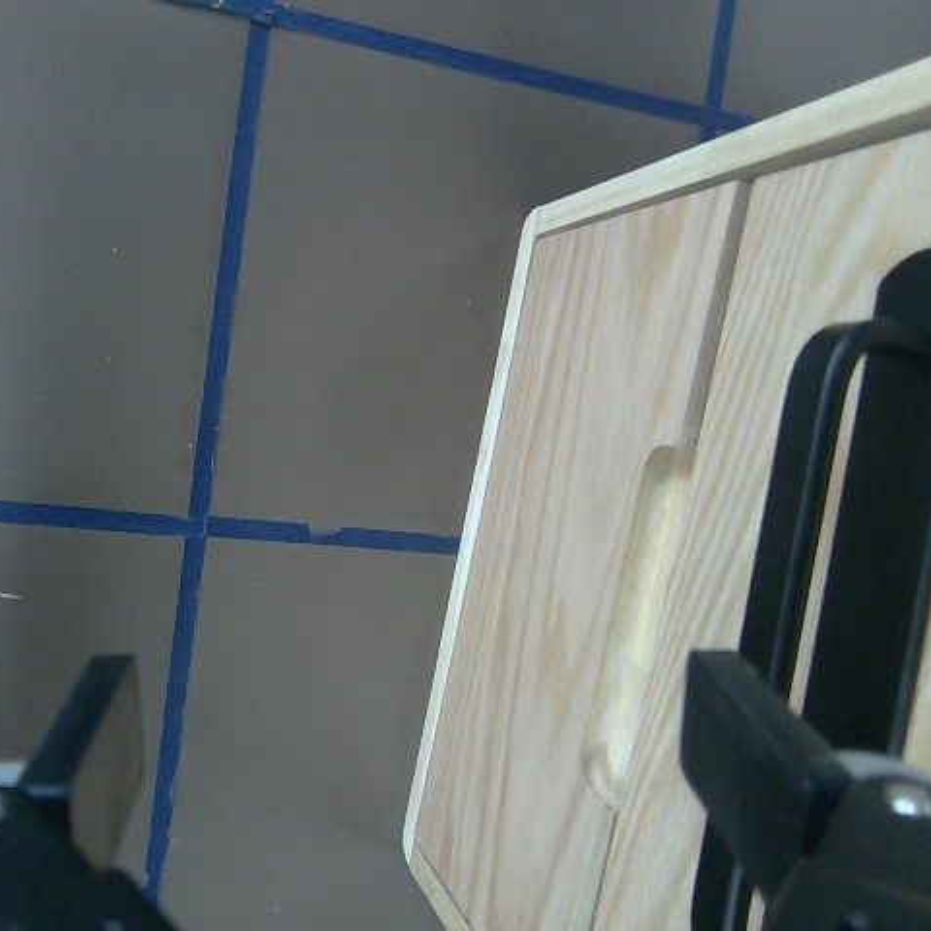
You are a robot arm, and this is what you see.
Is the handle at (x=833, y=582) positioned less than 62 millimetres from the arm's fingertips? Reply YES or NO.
NO.
